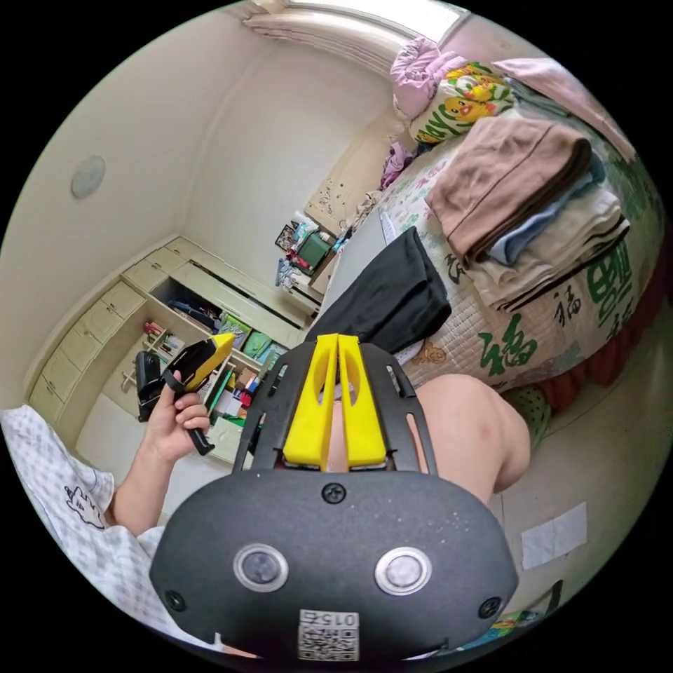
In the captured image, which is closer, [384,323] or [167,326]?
[384,323]

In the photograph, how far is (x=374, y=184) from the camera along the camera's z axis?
1.90 meters

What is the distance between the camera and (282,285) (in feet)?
8.52

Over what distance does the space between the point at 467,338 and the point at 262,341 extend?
2.81 meters

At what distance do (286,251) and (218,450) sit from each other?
2769 millimetres

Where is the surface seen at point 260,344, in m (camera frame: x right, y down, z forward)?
(-1.118, 0.045, 2.745)

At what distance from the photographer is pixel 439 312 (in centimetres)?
32.4

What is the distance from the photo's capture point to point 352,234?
1.84m

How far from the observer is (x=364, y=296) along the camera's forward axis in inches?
23.43

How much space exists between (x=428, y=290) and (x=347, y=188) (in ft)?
7.90

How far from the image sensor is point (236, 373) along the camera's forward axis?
100.09 inches

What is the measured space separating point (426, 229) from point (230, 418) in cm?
263.4

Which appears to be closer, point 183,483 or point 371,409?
point 371,409

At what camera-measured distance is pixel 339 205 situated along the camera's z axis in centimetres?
216.3

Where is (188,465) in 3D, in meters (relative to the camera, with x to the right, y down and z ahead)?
(-1.759, 1.472, 1.665)

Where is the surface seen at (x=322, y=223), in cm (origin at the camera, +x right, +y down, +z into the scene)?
(-19.4, -155.5, 235.7)

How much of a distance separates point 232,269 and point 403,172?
293.1 centimetres

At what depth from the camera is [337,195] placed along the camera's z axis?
6.832ft

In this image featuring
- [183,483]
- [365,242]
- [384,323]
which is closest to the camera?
[384,323]

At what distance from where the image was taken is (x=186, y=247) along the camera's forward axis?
258.2cm

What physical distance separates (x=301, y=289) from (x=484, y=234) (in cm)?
251.5

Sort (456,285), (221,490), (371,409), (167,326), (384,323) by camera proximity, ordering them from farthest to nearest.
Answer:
1. (167,326)
2. (384,323)
3. (456,285)
4. (371,409)
5. (221,490)

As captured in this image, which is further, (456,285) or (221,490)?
(456,285)
